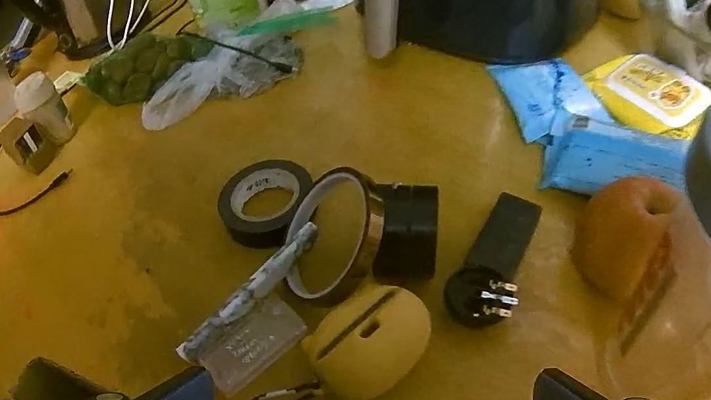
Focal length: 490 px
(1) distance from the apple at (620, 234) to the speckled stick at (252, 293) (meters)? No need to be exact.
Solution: About 0.22 meters.
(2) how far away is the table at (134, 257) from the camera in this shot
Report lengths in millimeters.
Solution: 350 millimeters.
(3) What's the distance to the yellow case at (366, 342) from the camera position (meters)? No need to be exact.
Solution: I'd say 0.25 meters.
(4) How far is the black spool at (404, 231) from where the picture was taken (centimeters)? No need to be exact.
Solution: Estimated at 27 centimeters.
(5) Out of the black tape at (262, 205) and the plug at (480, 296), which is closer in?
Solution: The plug is nearer the lens.
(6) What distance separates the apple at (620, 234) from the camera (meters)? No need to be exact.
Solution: Close to 0.26 meters.
